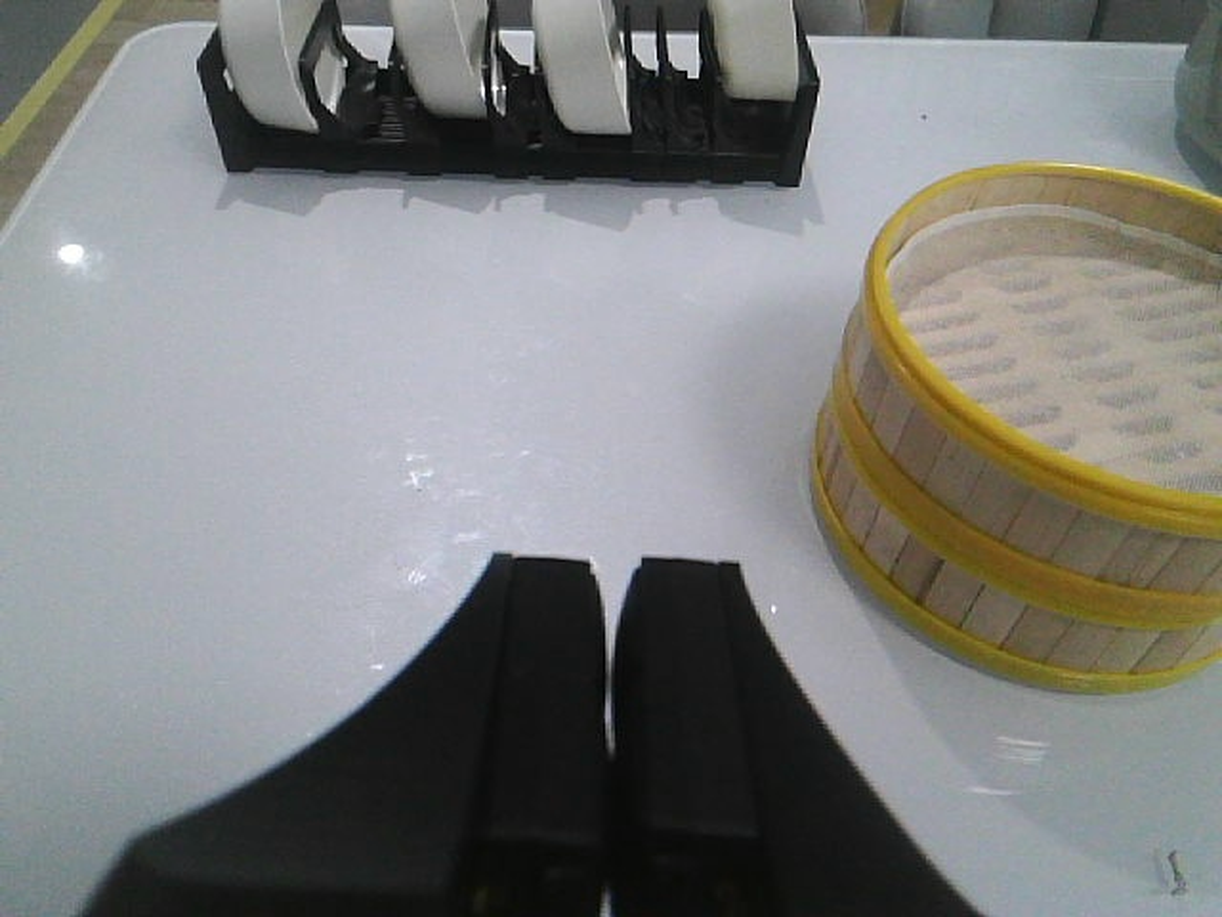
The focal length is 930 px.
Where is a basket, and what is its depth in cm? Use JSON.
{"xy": [1045, 543], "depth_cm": 35.4}
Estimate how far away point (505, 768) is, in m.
0.079
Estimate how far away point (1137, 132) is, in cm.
72.9
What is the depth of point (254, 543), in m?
0.447
